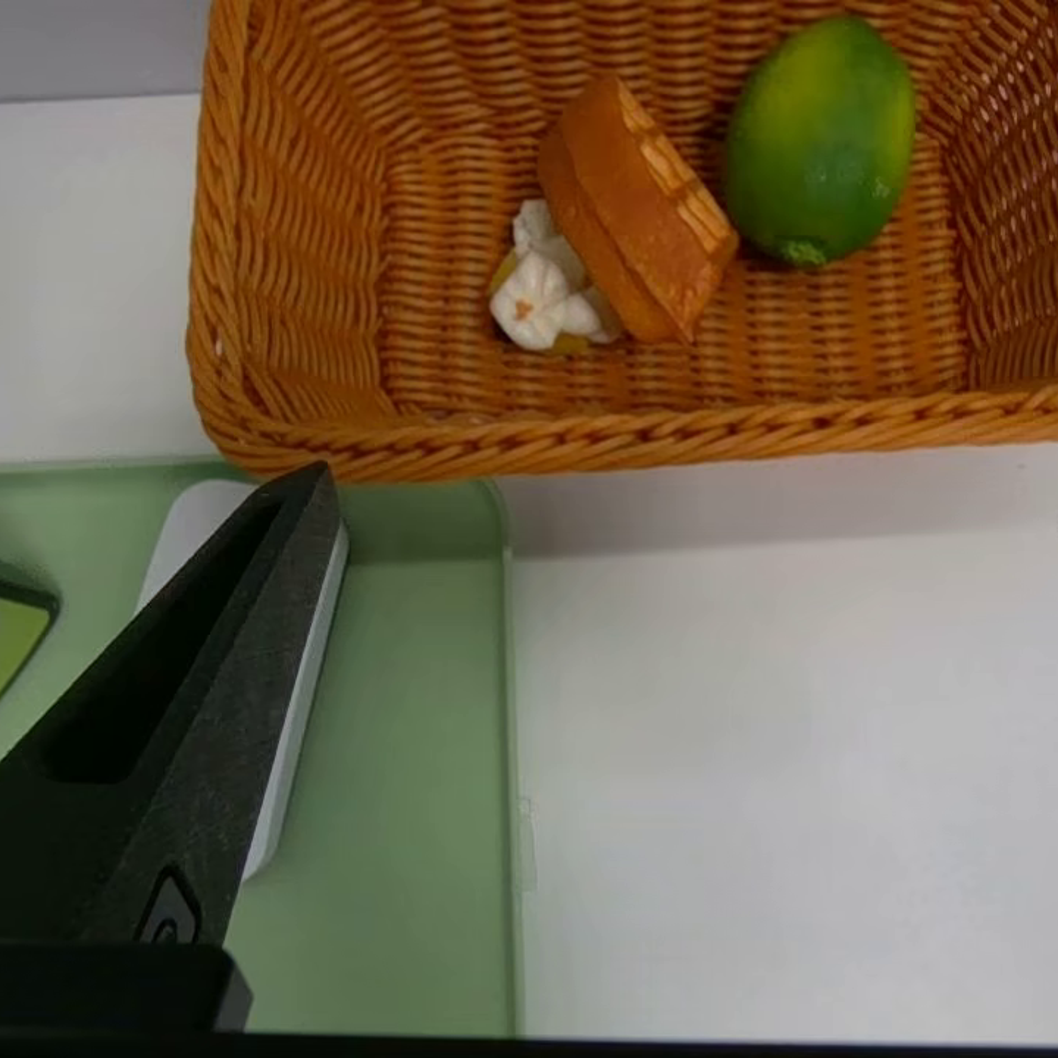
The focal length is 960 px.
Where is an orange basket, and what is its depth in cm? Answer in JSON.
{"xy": [992, 332], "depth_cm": 34.7}
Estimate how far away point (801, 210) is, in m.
0.318
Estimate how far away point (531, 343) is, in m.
0.327
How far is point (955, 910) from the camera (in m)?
0.323
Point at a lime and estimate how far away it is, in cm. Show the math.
Position in the image: (822, 134)
Edge pixels: (737, 109), (907, 170)
Apparent size = √((907 − 737)² + (170 − 109)²) = 181 px
True size ≈ 6.0 cm
Depth = focal length × true size / apparent size = 960 × 6.0 / 181 = 31.8 cm
